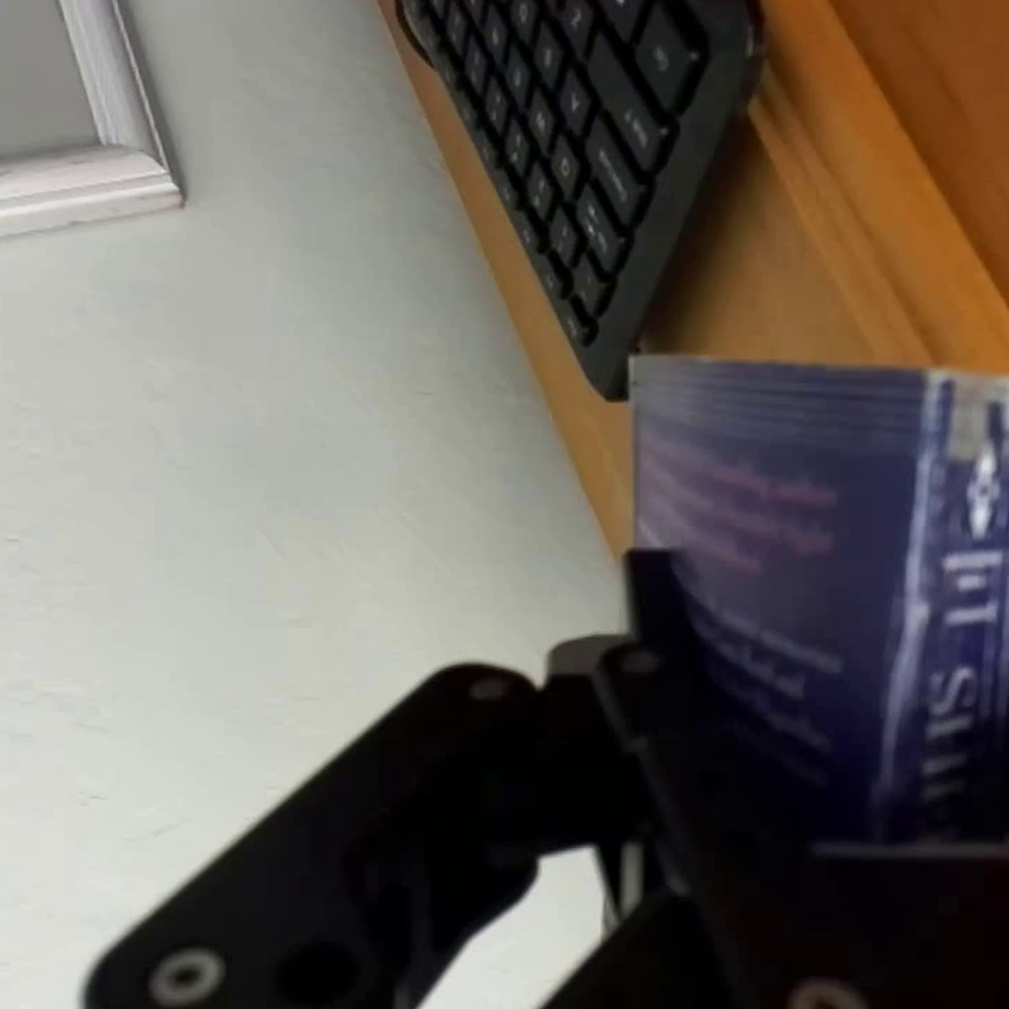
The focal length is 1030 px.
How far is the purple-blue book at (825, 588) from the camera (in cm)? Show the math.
Physical size ≈ 4.7 cm
Edge pixels: (815, 787), (837, 369)
Size in the image = √((837 - 815)² + (787 - 369)²) = 419 px
Depth = focal length · physical size / size in the image = 1030 · 4.7 / 419 = 11.6 cm
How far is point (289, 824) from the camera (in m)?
0.096
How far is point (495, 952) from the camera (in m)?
0.419
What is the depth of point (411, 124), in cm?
52.9
